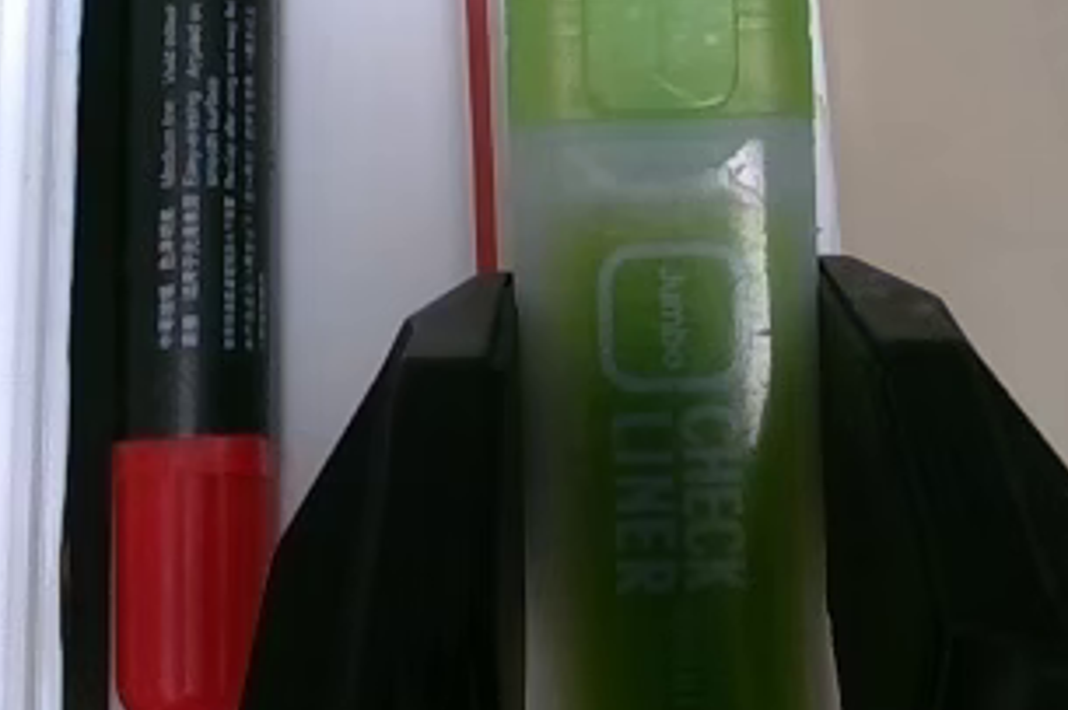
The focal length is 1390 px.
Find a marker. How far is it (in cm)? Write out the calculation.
Pixel: (190, 470)
Edge pixels: (128, 218), (272, 218)
Size in pixels = 272 - 128 = 144 px
Physical size ≈ 1.6 cm
Depth = focal length · physical size / size in pixels = 1390 · 1.6 / 144 = 15.4 cm
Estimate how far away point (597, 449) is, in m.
0.11
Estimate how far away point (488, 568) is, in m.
0.09
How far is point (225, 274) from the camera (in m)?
0.16
